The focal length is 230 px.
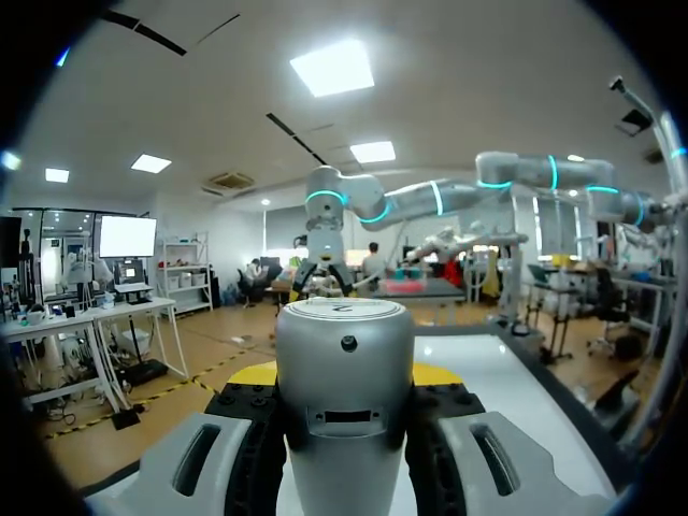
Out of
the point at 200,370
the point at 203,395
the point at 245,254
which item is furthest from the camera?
the point at 245,254

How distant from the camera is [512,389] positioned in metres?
0.32

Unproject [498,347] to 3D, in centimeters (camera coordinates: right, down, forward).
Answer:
(43.5, 24.0, 53.3)

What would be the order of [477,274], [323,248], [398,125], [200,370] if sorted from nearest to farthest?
[323,248] < [200,370] < [398,125] < [477,274]

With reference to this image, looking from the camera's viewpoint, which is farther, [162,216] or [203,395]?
[162,216]

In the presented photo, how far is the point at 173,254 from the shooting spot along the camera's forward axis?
365.5cm

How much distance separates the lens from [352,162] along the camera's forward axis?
11.643 ft

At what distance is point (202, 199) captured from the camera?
4284 mm

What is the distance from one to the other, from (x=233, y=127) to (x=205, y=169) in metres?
1.36

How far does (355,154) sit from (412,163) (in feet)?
3.46

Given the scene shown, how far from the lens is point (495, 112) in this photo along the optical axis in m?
1.75

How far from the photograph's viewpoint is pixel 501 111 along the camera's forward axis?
168.6 cm

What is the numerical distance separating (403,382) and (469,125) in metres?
3.11

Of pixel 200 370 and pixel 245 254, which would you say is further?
pixel 245 254

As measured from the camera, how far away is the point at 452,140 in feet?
8.53

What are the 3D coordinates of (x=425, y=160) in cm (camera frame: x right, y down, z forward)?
(126.2, -175.5, 336.9)

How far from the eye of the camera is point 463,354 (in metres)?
0.53

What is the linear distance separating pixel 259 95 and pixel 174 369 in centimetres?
275.6

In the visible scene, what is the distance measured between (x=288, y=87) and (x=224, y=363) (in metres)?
2.78

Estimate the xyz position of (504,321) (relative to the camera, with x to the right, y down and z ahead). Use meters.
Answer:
(1.620, 0.586, 1.931)

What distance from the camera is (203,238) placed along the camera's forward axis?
14.248ft

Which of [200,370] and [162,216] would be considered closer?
[200,370]

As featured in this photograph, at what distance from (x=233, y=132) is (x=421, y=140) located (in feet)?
8.16
